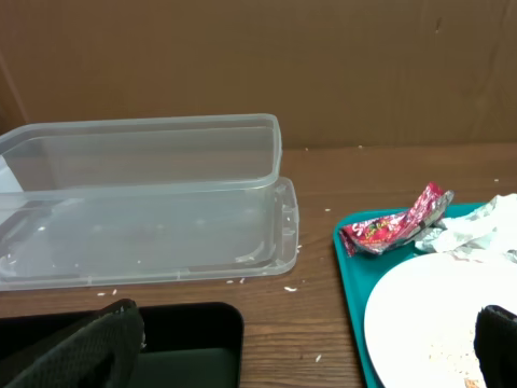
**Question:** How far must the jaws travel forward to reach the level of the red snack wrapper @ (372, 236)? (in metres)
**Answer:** approx. 0.238 metres

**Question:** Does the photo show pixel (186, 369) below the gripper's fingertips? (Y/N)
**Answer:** Y

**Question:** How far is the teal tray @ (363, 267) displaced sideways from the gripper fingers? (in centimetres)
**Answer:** right: 5.3 centimetres

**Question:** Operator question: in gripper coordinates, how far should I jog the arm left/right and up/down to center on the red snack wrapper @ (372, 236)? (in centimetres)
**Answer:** right: 6.5 centimetres, then down: 12.7 centimetres

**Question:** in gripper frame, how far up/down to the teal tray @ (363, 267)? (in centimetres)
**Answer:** down: 14.6 centimetres

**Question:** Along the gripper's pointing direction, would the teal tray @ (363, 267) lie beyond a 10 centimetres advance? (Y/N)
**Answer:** Y

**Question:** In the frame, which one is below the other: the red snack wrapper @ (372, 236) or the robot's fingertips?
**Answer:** the robot's fingertips

